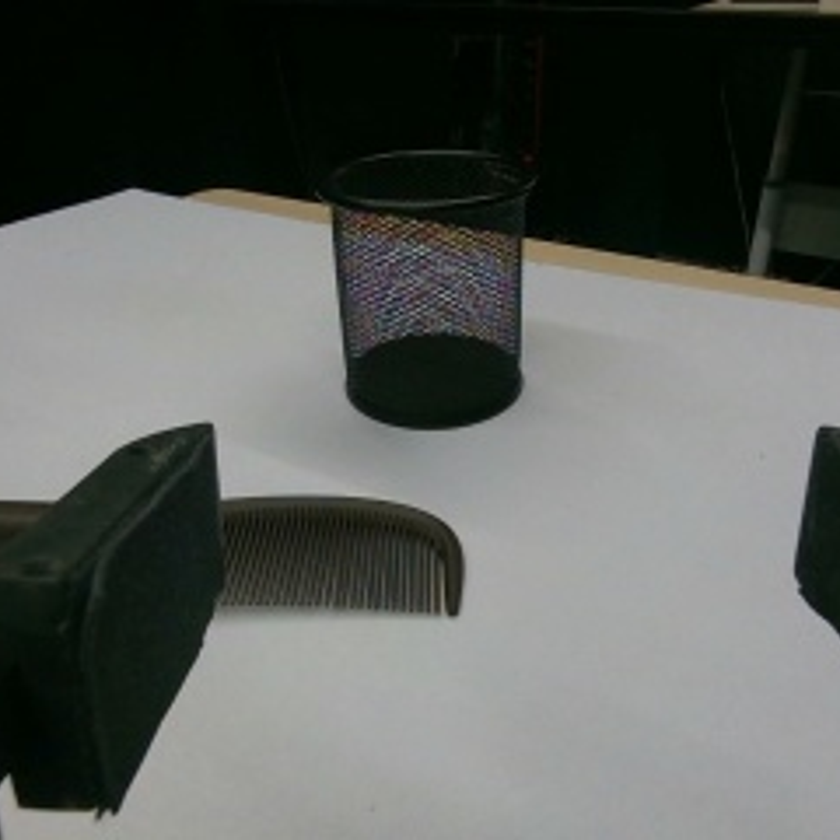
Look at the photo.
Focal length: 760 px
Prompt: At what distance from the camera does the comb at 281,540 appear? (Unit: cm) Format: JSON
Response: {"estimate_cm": 26.0}

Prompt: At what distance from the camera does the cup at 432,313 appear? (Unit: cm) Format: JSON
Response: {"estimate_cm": 30.0}

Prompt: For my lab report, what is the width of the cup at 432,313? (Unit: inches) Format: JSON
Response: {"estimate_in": 3.0}

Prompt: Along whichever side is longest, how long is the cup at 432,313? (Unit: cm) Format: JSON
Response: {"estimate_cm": 12.7}

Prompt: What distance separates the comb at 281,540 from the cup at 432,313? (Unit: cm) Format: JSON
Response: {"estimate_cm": 10.5}

